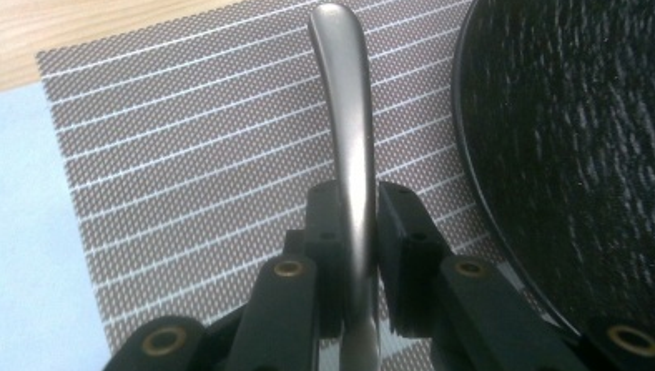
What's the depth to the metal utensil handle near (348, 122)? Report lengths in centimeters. 9.5
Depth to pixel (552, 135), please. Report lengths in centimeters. 14.1
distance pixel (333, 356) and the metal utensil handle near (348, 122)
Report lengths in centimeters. 6.8
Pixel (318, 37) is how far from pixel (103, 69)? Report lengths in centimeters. 10.0
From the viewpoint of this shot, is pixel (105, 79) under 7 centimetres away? No.
